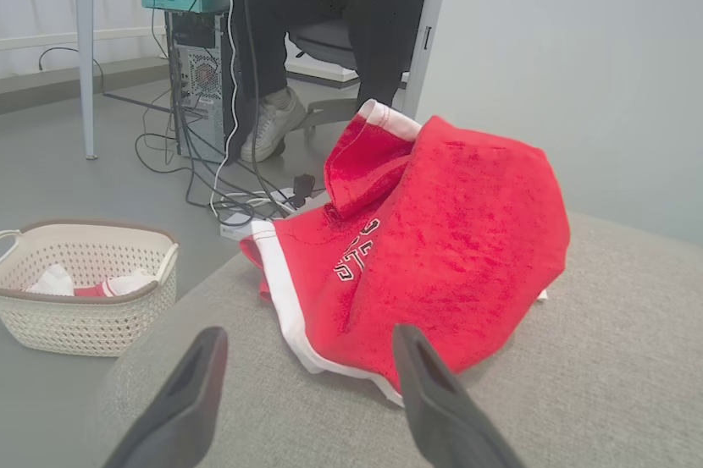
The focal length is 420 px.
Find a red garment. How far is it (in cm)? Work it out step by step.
Location: (434, 248)
Opposite edges: (303, 364), (514, 139)
Size in the image = √((514 − 303)² + (364 − 139)²) = 308 px
Physical size ≈ 18.8 cm
Distance = focal length × physical size ÷ size in the image = 420 × 18.8 ÷ 308 = 25.6 cm
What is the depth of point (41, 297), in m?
0.640
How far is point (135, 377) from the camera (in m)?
0.253
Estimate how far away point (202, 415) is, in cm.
8.3
